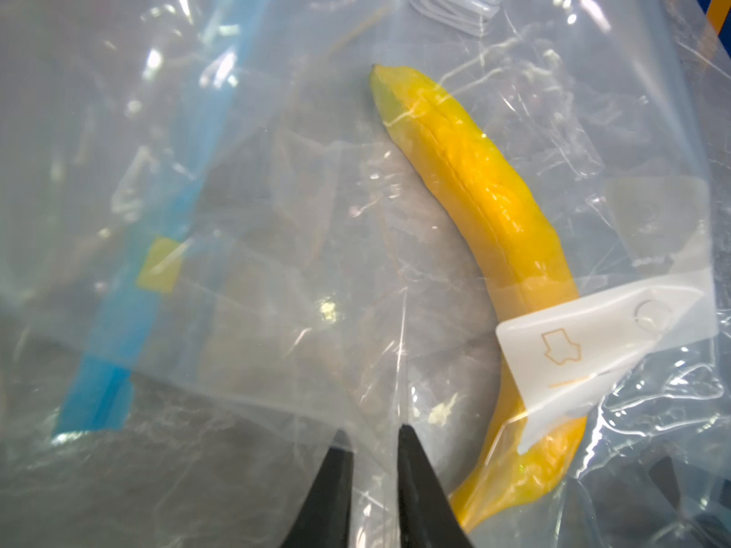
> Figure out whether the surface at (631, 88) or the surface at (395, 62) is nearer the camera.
Going with the surface at (395, 62).
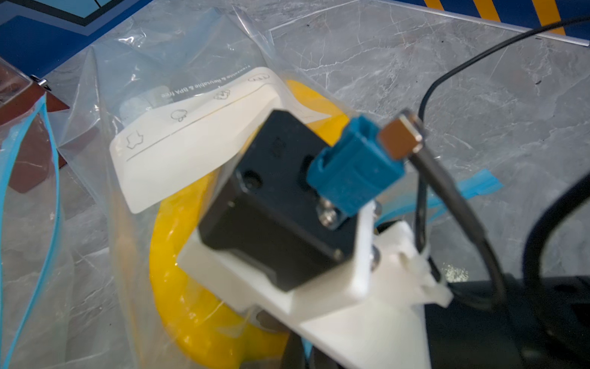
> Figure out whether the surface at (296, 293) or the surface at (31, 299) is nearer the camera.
Going with the surface at (296, 293).
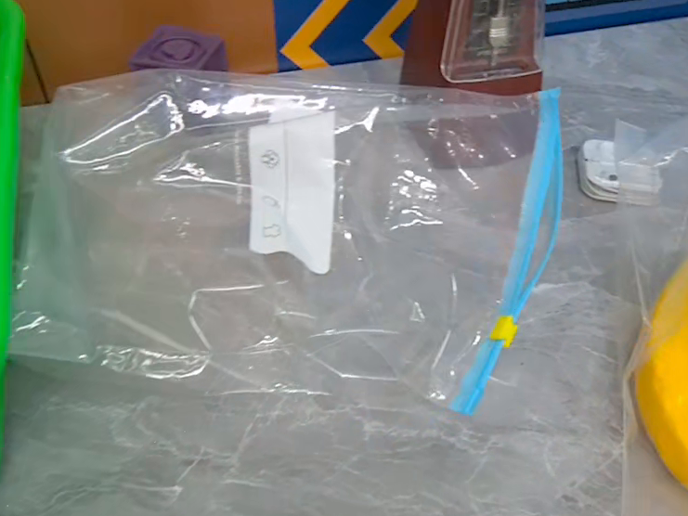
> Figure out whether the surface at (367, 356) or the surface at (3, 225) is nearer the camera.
Going with the surface at (3, 225).
